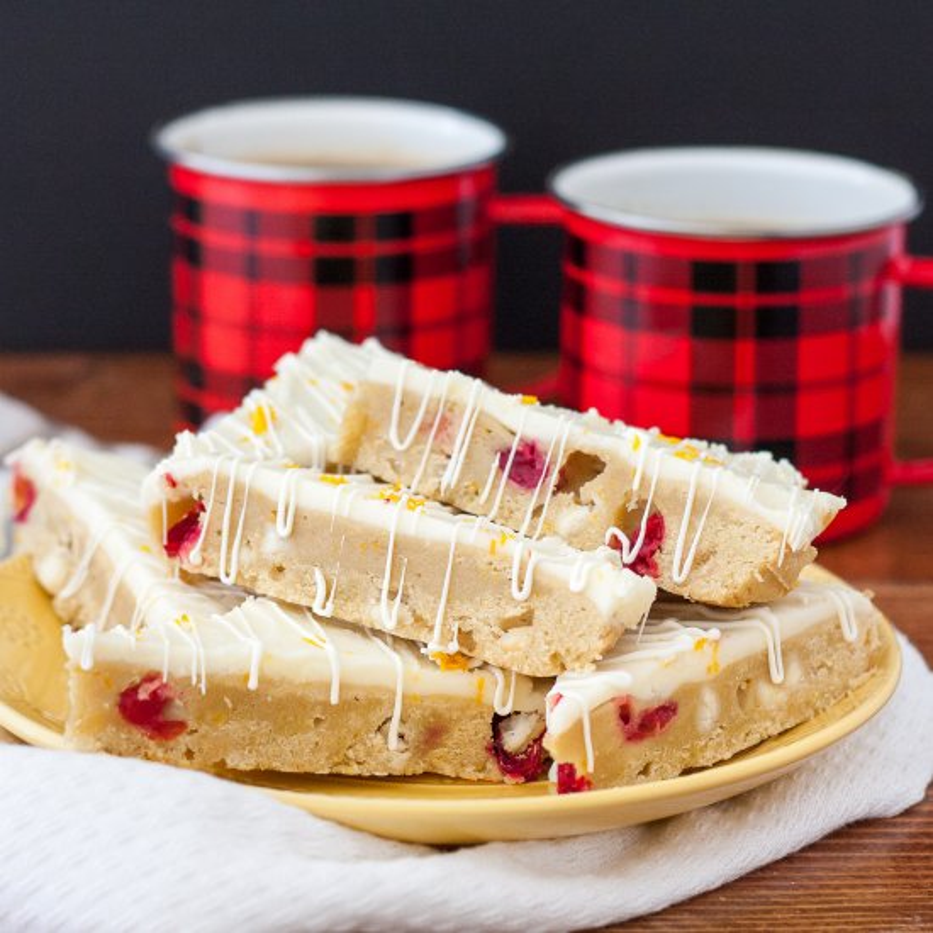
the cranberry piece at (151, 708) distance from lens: 19.7 inches
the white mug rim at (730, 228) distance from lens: 23.7 inches
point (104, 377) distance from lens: 30.0 inches
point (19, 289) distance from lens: 30.8 inches
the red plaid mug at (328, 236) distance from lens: 25.1 inches
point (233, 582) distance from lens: 20.9 inches
